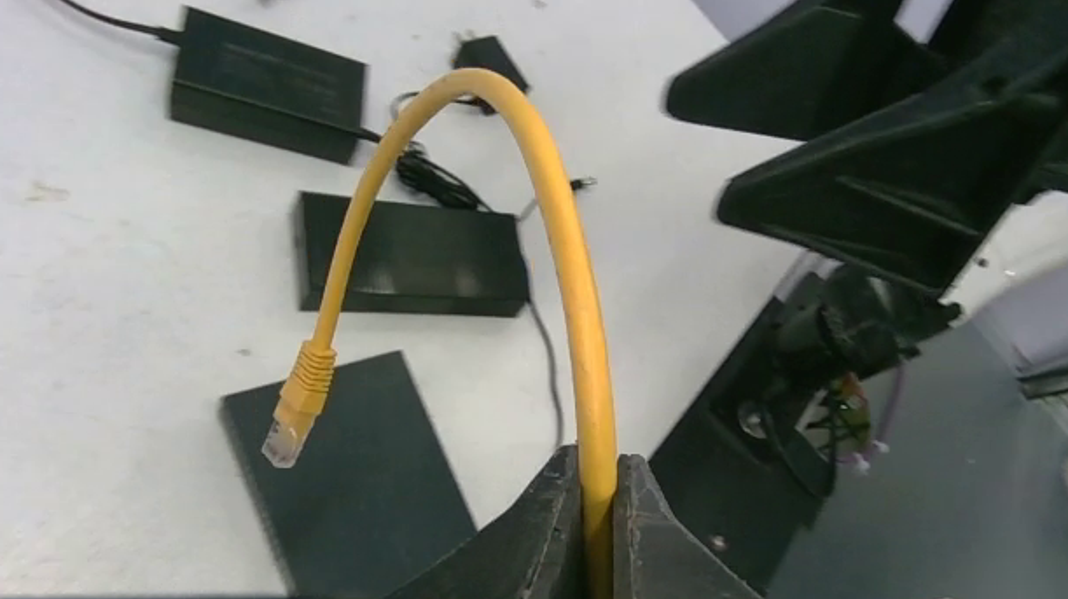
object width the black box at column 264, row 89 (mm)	64
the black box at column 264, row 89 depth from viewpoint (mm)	438
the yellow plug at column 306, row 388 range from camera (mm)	243
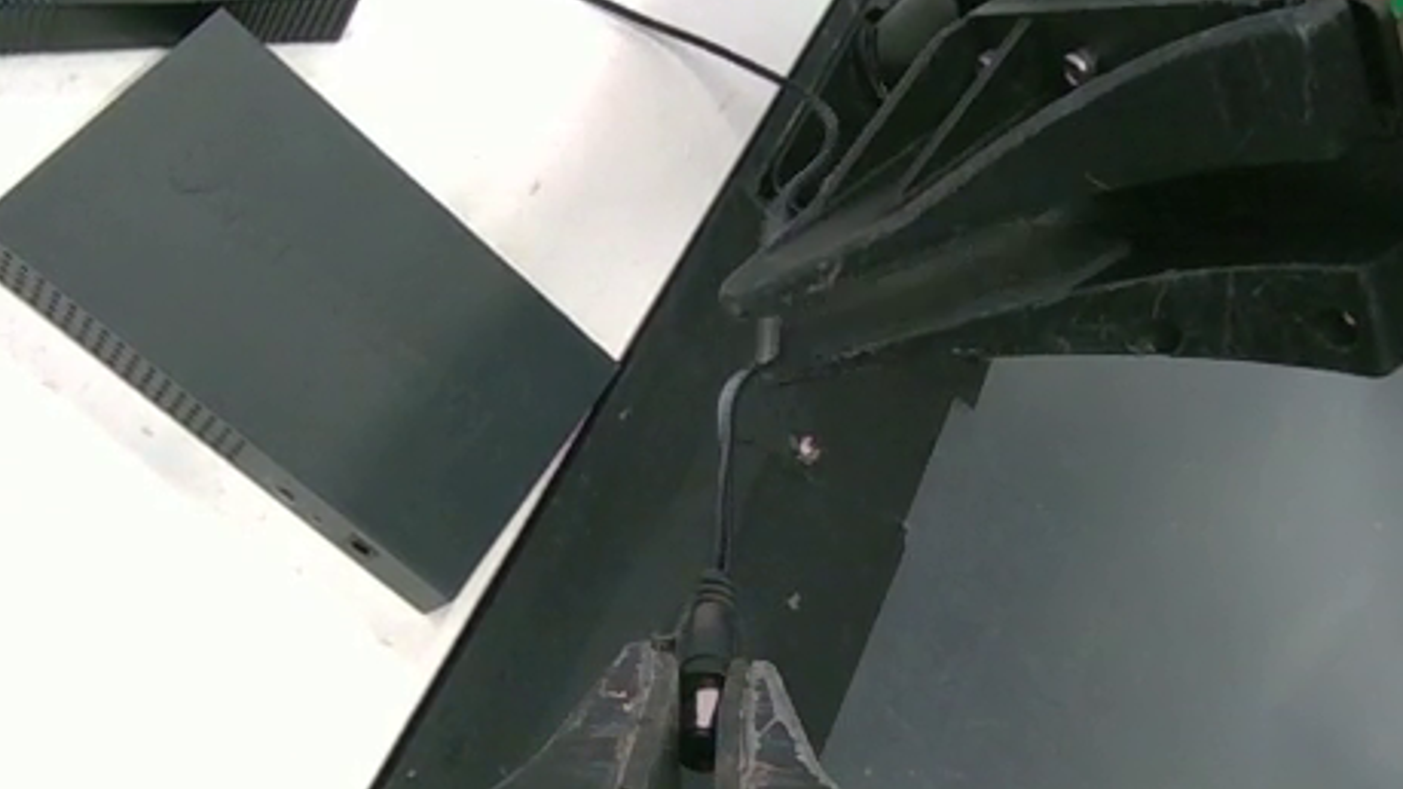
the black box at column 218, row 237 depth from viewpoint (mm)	367
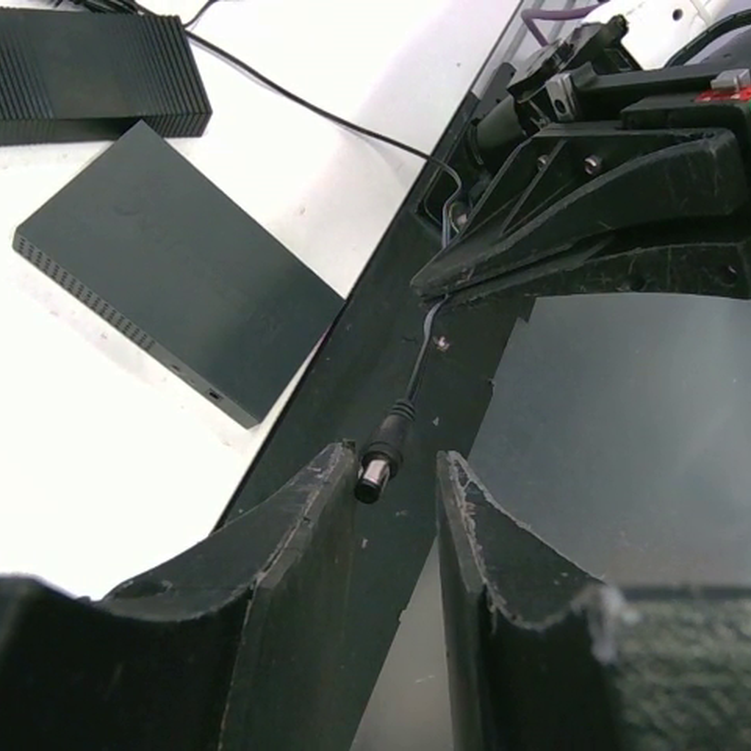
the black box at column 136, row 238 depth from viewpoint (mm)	366
